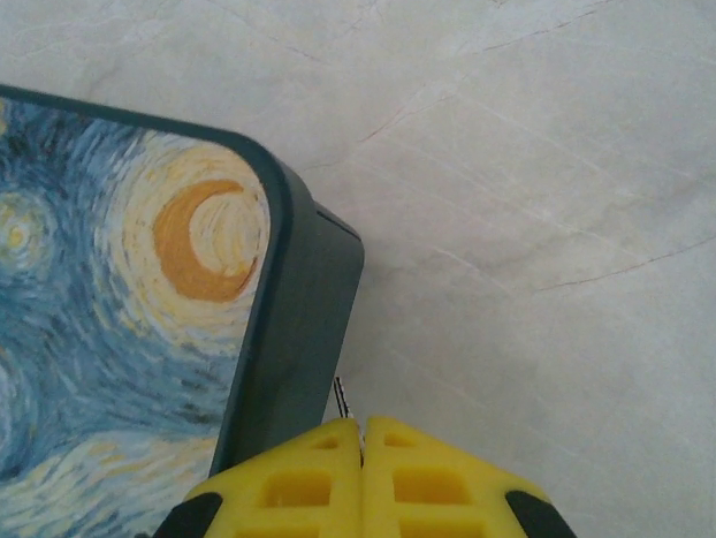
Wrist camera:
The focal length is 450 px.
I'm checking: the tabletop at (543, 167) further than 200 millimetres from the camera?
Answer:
no
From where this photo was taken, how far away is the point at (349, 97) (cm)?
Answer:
14.8
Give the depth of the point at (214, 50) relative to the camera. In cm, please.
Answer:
15.9
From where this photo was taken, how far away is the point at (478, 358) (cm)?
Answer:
13.5
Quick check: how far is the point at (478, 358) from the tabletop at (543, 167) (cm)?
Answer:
6.0
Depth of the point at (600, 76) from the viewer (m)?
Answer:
0.133
